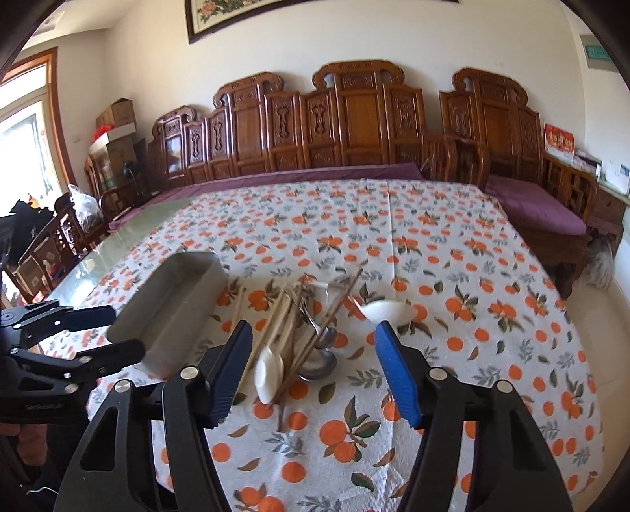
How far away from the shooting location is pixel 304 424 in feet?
0.638

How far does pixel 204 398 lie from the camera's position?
0.216 feet

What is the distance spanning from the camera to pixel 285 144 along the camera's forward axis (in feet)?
4.338

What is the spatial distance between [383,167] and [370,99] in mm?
412

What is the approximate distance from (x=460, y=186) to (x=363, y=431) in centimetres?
71.3

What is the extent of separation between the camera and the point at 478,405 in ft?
0.194

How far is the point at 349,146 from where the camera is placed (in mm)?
1233

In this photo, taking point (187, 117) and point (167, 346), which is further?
point (187, 117)

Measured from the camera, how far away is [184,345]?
271 mm

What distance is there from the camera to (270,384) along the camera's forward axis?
216 mm

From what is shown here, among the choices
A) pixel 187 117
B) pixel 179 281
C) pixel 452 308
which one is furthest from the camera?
pixel 187 117

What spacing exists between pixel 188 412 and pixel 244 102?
167.8cm

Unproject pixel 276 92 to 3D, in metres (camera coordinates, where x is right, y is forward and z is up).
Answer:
(-0.226, 1.192, 1.055)

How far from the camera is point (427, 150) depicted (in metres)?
1.000

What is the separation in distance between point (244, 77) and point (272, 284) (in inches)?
59.91

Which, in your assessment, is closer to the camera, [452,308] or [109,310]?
[109,310]

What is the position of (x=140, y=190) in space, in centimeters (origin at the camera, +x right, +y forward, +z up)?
(-144.1, 156.8, 62.8)

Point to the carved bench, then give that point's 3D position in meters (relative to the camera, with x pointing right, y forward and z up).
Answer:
(354, 130), at (0.230, 1.188, 0.753)
